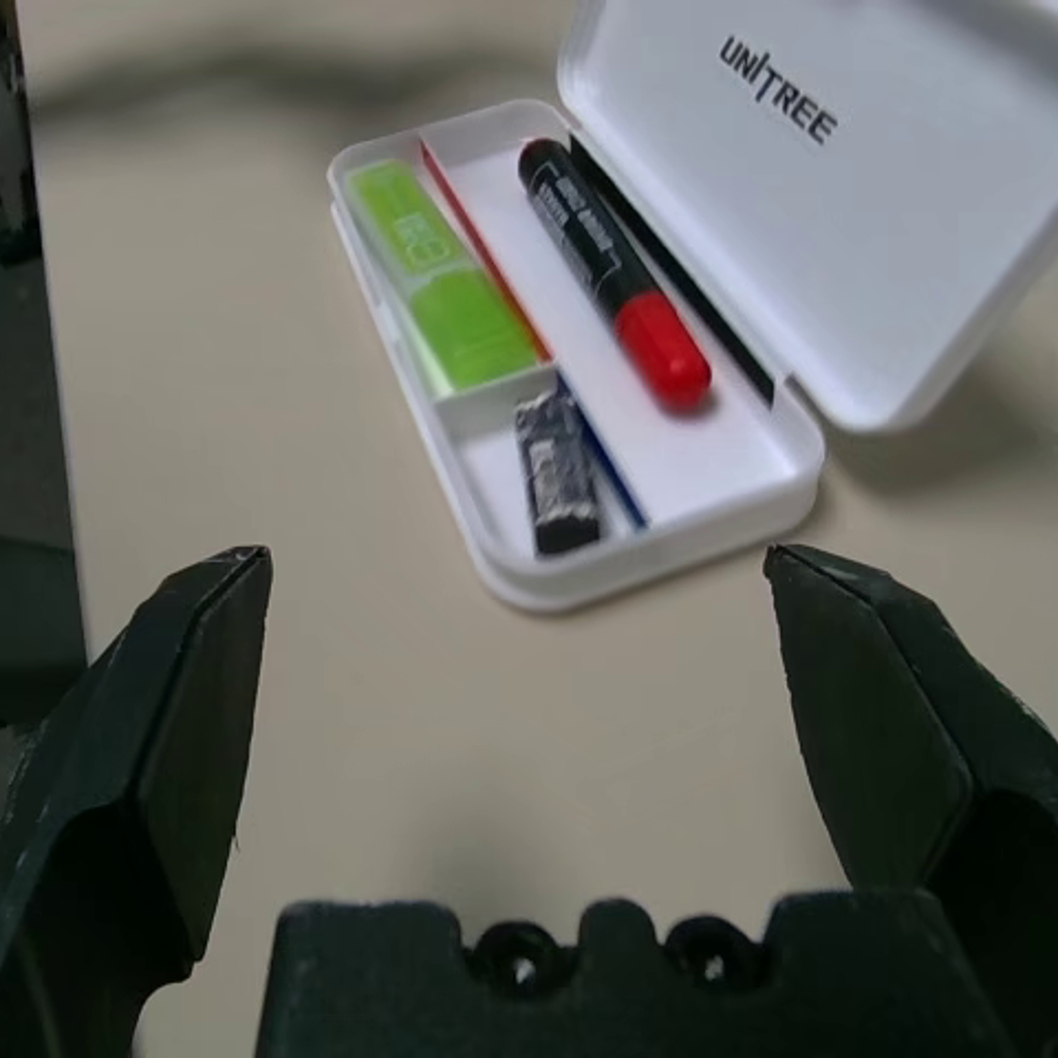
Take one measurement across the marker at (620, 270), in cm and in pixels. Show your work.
Actual size ~ 1.7 cm
Edges: (589, 291), (639, 259)
Size in the image = sqrt((639 - 589)**2 + (291 - 259)**2) = 59 px
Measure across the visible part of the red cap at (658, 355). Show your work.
Actual size ~ 1.6 cm
Edges: (638, 369), (690, 336)
Size in the image = sqrt((690 - 638)**2 + (369 - 336)**2) = 62 px
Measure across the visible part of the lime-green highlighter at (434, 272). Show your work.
Actual size ~ 2.4 cm
Edges: (400, 294), (468, 252)
Size in the image = sqrt((468 - 400)**2 + (294 - 252)**2) = 80 px
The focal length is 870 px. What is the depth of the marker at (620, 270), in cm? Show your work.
Depth = focal length * actual size / size in the image = 870 * 1.7 / 59 = 25.1 cm
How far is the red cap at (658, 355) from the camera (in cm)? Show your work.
Depth = focal length * actual size / size in the image = 870 * 1.6 / 62 = 22.5 cm
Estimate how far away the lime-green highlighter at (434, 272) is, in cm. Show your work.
Depth = focal length * actual size / size in the image = 870 * 2.4 / 80 = 26.1 cm
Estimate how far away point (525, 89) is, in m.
0.342
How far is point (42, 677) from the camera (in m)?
0.439
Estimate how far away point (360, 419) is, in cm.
24.6
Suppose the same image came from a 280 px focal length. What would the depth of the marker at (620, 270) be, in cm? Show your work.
Depth = focal length * actual size / size in the image = 280 * 1.7 / 59 = 8.1 cm
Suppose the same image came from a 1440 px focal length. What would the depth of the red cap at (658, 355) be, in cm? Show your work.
Depth = focal length * actual size / size in the image = 1440 * 1.6 / 62 = 37.2 cm
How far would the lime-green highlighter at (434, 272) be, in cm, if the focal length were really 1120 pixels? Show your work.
Depth = focal length * actual size / size in the image = 1120 * 2.4 / 80 = 33.6 cm
